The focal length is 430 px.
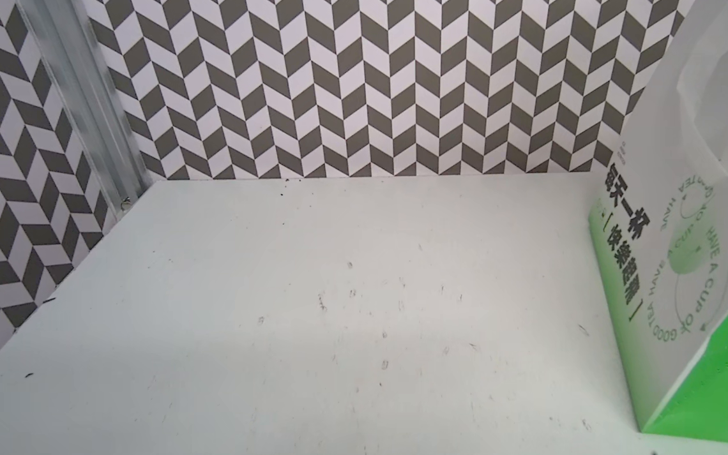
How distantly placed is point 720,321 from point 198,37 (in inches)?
18.54

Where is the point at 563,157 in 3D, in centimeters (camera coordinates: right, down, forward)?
(24.3, -7.9, 49.2)

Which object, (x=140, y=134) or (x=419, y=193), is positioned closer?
(x=419, y=193)

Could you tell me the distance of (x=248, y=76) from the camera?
465mm

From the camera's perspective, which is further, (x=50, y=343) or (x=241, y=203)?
(x=241, y=203)

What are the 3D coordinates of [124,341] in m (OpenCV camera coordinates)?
(-0.163, 0.075, 0.318)

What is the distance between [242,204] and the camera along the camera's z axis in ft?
1.500

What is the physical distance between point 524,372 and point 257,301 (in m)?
0.199

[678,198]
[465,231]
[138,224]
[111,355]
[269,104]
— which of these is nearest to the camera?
[678,198]

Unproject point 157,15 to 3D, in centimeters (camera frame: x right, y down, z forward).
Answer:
(-19.3, -18.9, 43.8)

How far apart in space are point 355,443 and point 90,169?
0.428 meters

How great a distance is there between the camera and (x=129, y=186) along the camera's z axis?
20.38 inches

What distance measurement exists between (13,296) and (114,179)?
153mm

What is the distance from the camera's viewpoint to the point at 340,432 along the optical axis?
0.245 meters

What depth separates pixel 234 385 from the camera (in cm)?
27.7

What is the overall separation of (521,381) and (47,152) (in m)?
0.467

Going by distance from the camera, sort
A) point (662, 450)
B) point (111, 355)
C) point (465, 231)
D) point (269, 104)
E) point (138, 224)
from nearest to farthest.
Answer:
point (662, 450) → point (111, 355) → point (465, 231) → point (138, 224) → point (269, 104)

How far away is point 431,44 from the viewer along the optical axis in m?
0.434

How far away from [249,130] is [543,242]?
1.097ft

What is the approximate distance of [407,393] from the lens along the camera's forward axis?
261 millimetres

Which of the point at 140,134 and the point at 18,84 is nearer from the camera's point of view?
the point at 18,84

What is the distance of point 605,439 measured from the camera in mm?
224

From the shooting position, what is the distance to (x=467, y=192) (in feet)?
1.509
